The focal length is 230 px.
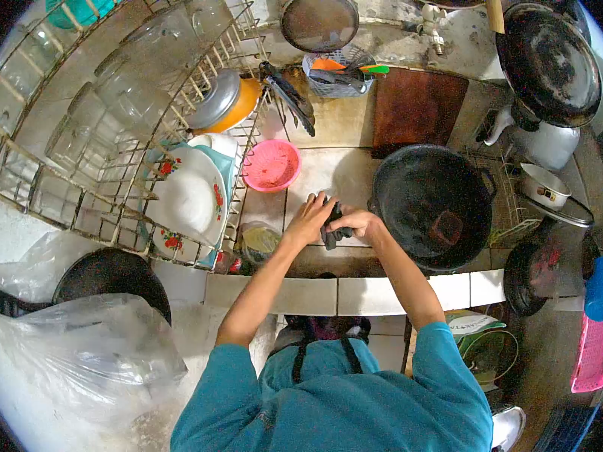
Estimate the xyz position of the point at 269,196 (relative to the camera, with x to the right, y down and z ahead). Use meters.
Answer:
(-0.120, -0.112, 0.857)

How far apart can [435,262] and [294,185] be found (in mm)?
565

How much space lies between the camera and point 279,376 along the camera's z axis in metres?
0.453

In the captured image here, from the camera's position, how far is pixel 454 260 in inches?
24.49

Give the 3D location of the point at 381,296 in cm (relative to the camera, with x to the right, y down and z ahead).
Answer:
(21.1, 18.7, 56.6)

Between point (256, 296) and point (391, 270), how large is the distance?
0.267 metres

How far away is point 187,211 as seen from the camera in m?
0.403

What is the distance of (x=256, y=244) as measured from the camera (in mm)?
760

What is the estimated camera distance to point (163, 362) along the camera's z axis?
26.0 centimetres

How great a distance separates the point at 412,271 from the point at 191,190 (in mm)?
444

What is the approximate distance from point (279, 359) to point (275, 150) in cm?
71.6

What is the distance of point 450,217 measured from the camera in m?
0.635

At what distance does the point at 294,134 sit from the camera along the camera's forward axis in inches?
32.79

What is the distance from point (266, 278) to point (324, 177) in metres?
0.533

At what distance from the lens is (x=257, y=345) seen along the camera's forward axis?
1.164 m

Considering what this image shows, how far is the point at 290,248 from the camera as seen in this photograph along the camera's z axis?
0.460m

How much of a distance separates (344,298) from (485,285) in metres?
0.438

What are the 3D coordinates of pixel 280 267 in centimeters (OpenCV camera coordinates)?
(-4.0, 8.0, 44.2)
